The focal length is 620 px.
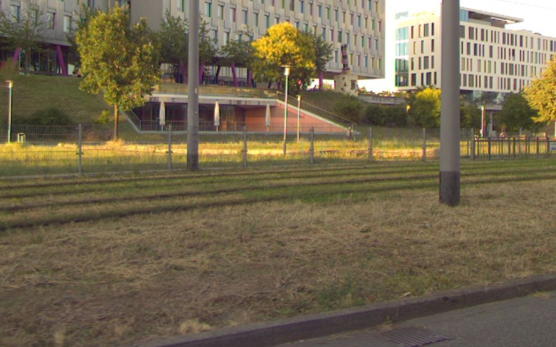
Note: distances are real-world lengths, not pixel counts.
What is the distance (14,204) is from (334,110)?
7055cm

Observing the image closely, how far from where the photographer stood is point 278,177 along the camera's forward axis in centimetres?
1369

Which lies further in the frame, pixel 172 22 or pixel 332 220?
pixel 172 22

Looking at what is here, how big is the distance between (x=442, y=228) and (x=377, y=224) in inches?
33.2

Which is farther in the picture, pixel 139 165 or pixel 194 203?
pixel 139 165

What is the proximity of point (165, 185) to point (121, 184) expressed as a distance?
0.88 m

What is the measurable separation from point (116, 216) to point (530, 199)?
703cm

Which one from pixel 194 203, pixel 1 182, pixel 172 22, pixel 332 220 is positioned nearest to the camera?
pixel 332 220

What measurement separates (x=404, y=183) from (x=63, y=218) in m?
7.20

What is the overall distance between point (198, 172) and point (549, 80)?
215ft

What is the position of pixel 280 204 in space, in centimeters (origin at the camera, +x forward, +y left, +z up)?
(958, -2, -45)

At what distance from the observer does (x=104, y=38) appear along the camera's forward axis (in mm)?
37729

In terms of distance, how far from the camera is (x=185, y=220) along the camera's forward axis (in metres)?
8.05

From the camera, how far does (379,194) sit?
11199mm

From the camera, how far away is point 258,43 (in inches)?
2947

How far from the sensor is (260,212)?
8.87 m

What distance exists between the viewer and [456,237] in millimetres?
7653

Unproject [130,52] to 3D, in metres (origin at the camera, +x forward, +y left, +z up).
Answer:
(38.10, 9.40, 7.42)

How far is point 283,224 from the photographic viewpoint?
796 cm

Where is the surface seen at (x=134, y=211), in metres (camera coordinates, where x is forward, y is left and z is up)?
(8.90, 2.11, -0.53)

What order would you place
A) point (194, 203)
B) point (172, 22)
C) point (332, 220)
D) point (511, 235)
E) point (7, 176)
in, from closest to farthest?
point (511, 235)
point (332, 220)
point (194, 203)
point (7, 176)
point (172, 22)

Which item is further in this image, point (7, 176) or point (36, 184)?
point (7, 176)

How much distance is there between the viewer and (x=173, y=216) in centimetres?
832
